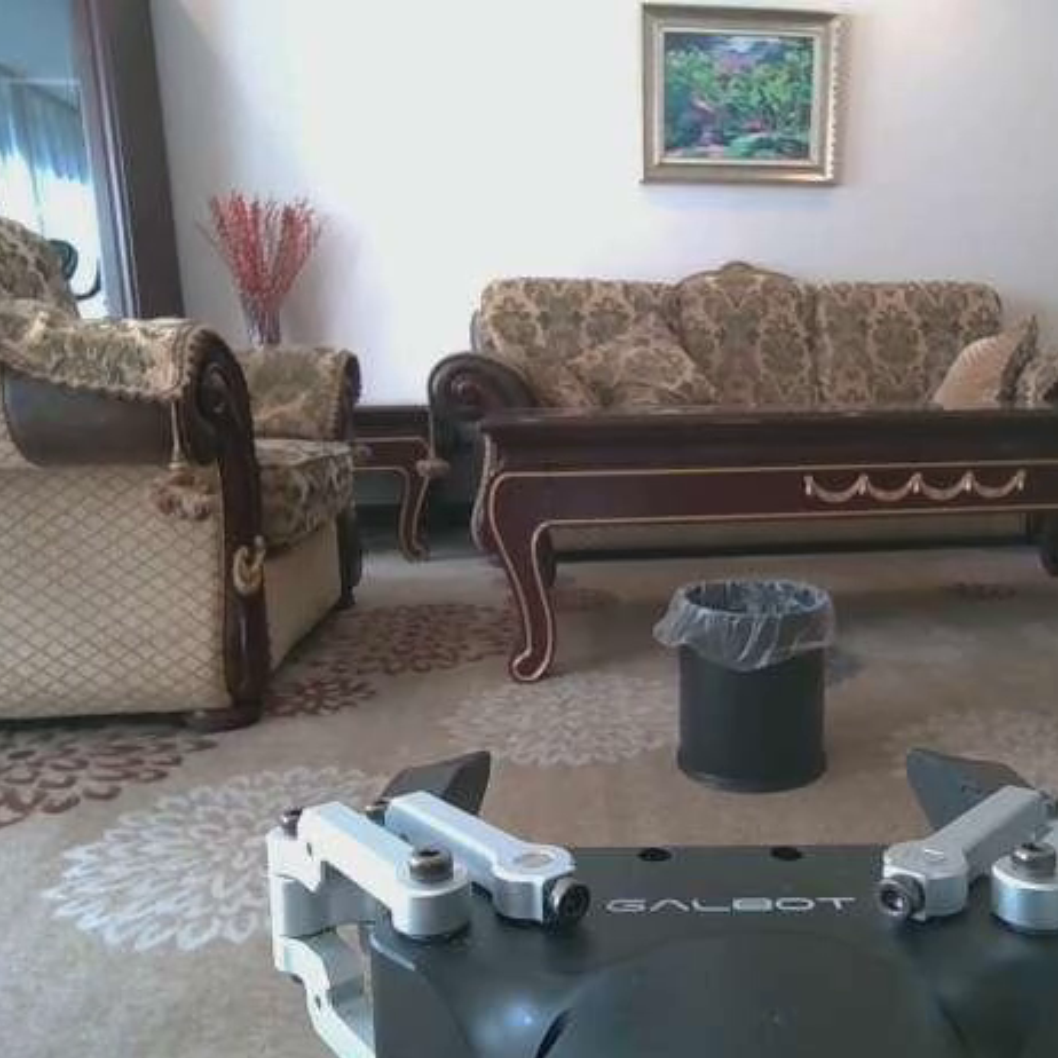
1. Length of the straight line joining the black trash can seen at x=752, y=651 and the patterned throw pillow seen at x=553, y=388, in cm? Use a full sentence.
The estimated distance from the patterned throw pillow seen at x=553, y=388 to the black trash can seen at x=752, y=651 is 188.7cm.
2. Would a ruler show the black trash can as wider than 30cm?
No.
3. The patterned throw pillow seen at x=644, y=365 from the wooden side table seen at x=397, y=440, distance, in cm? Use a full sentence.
The vector from the patterned throw pillow seen at x=644, y=365 to the wooden side table seen at x=397, y=440 has a length of 90.4cm.
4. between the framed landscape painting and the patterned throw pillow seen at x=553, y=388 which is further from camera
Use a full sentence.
Of the two, the framed landscape painting and the patterned throw pillow seen at x=553, y=388, the farther is the framed landscape painting.
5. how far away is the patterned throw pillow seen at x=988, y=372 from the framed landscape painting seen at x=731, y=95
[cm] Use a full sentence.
The Euclidean distance from the framed landscape painting seen at x=731, y=95 to the patterned throw pillow seen at x=988, y=372 measures 150.7cm.
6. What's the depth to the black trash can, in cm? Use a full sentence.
From the viewpoint of this photo, the black trash can is 120.3cm away.
